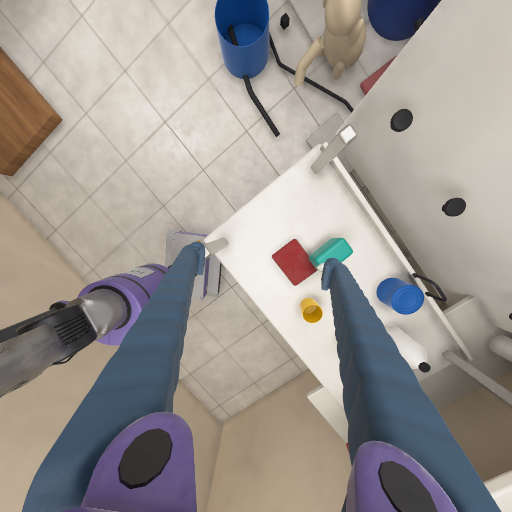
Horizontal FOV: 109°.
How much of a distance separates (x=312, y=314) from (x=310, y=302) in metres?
0.100

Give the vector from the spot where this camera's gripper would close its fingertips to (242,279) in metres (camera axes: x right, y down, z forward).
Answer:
(-0.082, 0.109, 0.638)

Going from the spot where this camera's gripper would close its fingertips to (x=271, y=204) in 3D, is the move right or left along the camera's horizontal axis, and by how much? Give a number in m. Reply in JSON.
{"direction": "right", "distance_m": 0.062}

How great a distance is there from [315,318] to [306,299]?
0.098 meters

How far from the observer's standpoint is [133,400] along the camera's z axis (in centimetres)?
5.1

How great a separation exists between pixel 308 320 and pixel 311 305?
89 mm

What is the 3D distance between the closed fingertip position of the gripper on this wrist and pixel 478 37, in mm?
688

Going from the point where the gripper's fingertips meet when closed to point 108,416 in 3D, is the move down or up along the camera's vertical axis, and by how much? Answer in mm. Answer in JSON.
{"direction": "down", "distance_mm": 29}

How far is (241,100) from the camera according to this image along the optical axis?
152.2 centimetres

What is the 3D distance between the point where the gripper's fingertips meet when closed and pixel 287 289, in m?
0.674

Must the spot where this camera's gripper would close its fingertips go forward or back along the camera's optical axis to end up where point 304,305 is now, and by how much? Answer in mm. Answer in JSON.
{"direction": "forward", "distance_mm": 577}

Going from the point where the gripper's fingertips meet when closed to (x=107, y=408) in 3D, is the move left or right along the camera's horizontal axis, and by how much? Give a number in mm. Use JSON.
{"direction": "left", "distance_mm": 52}

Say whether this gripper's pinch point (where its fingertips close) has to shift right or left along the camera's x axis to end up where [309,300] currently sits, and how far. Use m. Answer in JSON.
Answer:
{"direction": "right", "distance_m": 0.253}

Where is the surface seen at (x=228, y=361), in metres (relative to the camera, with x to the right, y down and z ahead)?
(-0.297, 1.138, 1.965)

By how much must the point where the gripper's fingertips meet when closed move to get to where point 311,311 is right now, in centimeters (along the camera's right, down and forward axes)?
(27.8, 27.7, 64.9)

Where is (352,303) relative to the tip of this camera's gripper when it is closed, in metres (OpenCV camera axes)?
(0.061, 0.023, -0.165)

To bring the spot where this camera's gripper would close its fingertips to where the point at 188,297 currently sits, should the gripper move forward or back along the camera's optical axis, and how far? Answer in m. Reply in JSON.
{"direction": "back", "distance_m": 0.166}

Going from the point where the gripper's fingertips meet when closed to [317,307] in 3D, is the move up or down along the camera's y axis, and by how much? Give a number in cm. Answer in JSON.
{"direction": "down", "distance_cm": 25.1}

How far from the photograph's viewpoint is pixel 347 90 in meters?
1.478

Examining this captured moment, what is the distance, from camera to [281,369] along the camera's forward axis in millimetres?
1956
